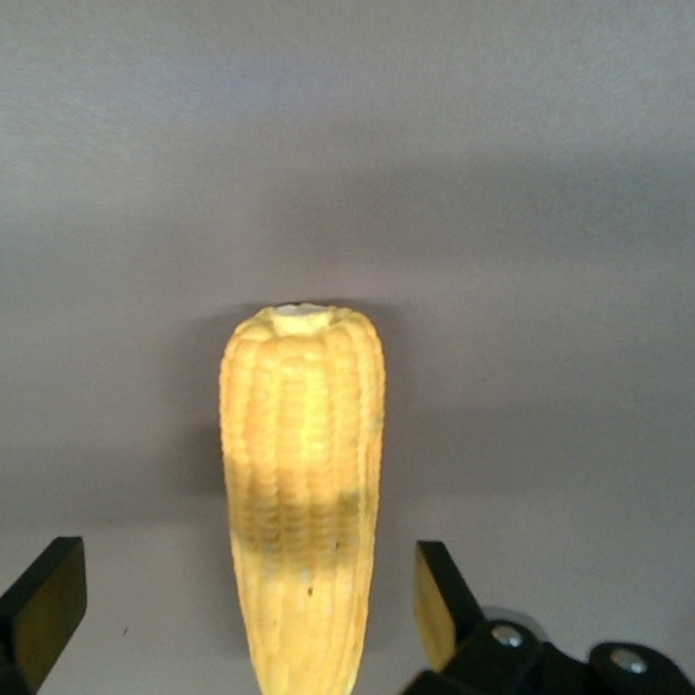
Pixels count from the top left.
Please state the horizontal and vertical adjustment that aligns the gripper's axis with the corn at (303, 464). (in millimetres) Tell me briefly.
Move 14 mm to the right and 28 mm up.

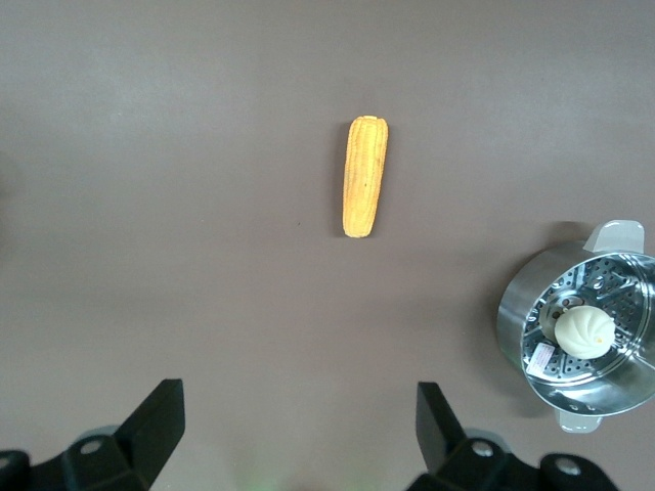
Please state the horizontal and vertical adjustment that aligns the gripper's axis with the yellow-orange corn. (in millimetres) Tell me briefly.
Move 59 mm to the right and 111 mm up.

